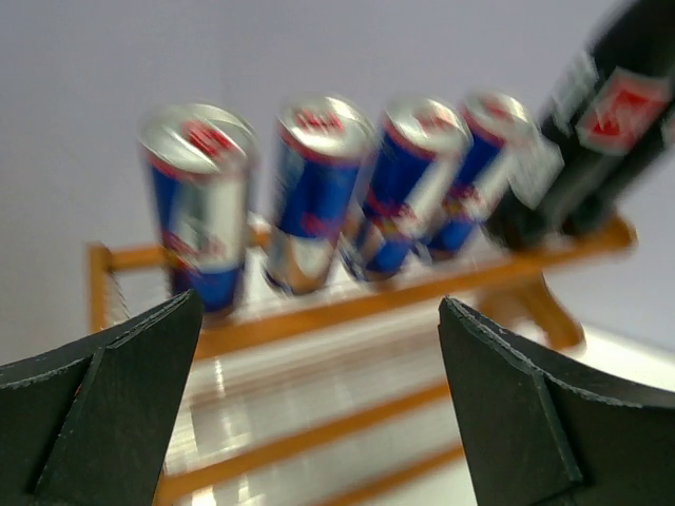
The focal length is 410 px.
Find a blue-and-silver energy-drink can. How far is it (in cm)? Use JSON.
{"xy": [425, 142], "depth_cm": 23.3}
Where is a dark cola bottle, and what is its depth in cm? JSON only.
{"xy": [615, 90], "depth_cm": 26.9}
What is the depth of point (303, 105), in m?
0.232
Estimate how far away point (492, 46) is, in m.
0.489
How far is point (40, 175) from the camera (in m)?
0.328
